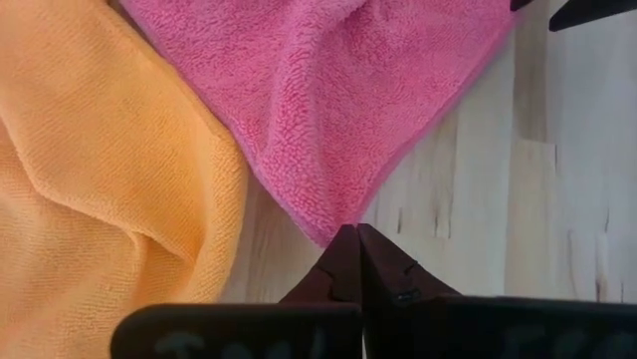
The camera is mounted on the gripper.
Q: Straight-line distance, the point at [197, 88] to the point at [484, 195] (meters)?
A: ~0.201 meters
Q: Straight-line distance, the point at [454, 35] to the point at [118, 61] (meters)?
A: ~0.213 meters
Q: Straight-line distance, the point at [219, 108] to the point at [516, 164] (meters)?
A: ~0.208 meters
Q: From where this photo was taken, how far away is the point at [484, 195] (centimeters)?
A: ~22.7 centimeters
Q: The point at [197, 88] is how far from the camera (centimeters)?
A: ~18.6 centimeters
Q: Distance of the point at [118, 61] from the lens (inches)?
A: ~7.0 inches
